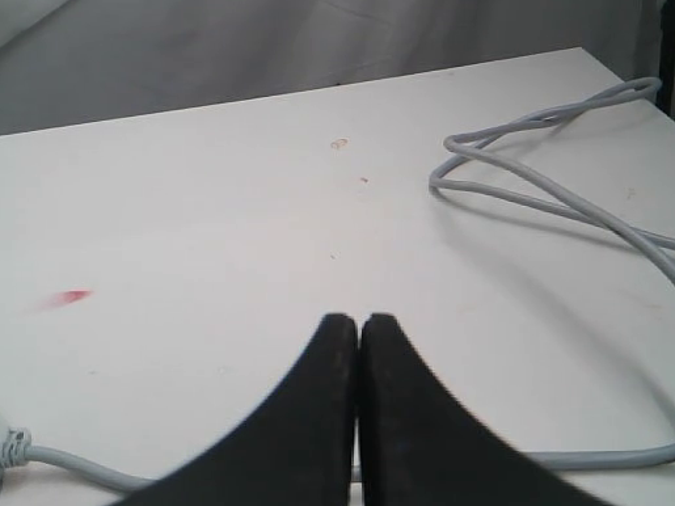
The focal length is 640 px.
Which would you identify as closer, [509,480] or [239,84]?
[509,480]

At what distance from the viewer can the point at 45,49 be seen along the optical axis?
88.7 centimetres

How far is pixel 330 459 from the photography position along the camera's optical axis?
0.230 ft

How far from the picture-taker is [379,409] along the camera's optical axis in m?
0.085

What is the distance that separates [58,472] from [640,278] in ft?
1.103

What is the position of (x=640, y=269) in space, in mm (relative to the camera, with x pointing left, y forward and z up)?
(-184, 394, -10)

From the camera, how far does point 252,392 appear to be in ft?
1.170

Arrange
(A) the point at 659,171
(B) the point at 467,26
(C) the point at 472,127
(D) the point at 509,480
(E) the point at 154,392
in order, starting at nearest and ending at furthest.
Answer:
(D) the point at 509,480, (E) the point at 154,392, (A) the point at 659,171, (C) the point at 472,127, (B) the point at 467,26

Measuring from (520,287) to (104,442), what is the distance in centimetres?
24.8

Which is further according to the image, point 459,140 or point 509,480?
point 459,140

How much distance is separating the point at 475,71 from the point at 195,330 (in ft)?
1.372

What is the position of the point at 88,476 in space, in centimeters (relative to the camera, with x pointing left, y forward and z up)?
(12.0, 32.3, -10.7)

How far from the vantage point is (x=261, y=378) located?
364 mm

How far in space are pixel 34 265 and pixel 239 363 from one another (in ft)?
0.650

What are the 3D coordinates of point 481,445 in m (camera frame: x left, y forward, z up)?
(-0.016, 0.074, -0.022)

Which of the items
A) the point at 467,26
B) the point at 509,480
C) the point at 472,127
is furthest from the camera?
the point at 467,26

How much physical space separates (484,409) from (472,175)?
0.223m

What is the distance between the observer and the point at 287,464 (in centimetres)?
6.9

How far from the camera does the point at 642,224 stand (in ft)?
1.406

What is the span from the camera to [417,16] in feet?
3.054

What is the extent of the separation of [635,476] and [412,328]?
0.444 ft

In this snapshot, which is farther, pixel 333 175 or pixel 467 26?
pixel 467 26

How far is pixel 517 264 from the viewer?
412mm
